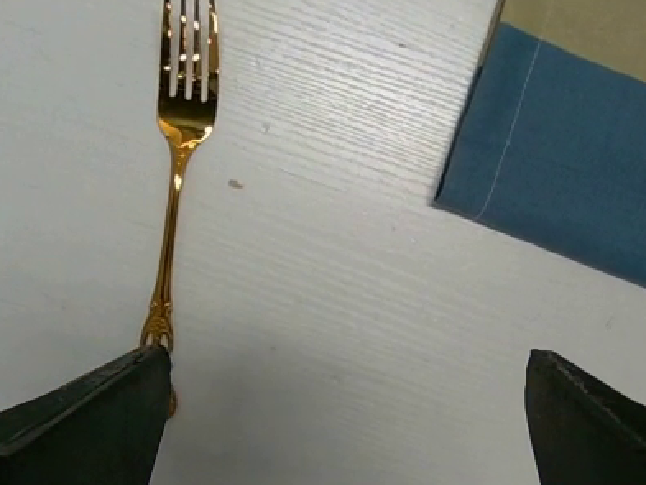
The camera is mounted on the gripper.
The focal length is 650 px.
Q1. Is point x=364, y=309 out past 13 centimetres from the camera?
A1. Yes.

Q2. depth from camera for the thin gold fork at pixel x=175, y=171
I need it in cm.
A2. 30.4 centimetres.

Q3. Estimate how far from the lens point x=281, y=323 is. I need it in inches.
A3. 12.3 inches.

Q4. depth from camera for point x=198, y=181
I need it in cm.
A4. 30.7 centimetres.

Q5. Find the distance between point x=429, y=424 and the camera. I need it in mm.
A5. 318 millimetres.

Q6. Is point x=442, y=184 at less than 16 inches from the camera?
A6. Yes.

